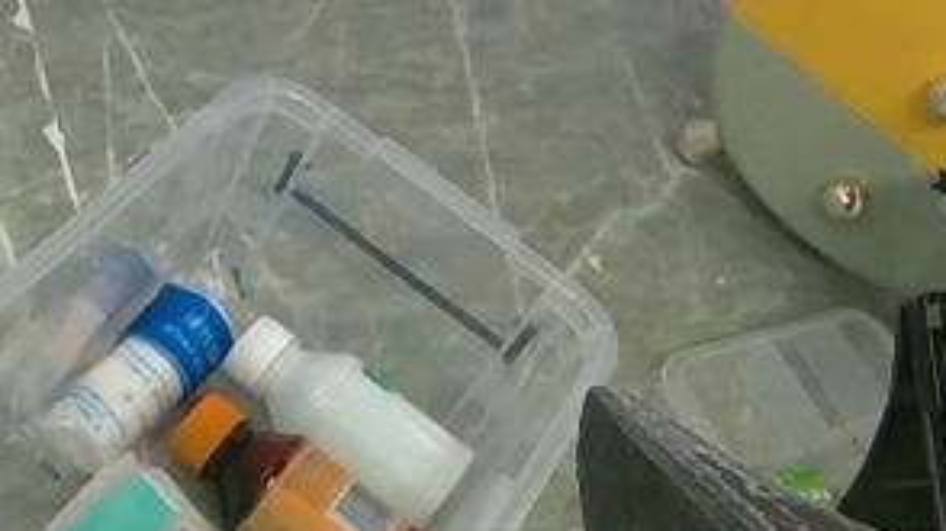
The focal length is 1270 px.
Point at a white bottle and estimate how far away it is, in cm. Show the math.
Pixel: (320, 400)
Edges: (242, 339), (450, 491)
Span in pixels = sqrt((450 - 242)^2 + (491 - 339)^2) = 258 px
True span: about 9.9 cm
Distance = focal length * true span / span in pixels = 1270 * 9.9 / 258 = 48.7 cm
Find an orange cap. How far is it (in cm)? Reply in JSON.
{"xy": [213, 419], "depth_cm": 46.1}
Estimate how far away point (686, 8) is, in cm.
81.6
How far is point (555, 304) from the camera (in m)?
0.444
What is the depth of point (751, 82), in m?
0.650
